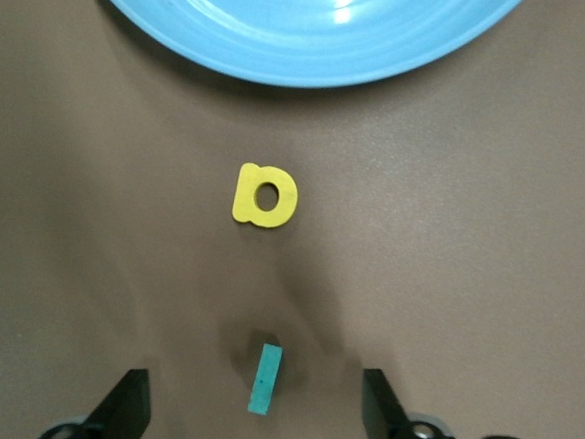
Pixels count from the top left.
<question>To get the tool pointing straight at the blue plate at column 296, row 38, which way do I go and by how much? Give it in inches.</question>
<answer>0.6 inches right, then 5.5 inches up.</answer>
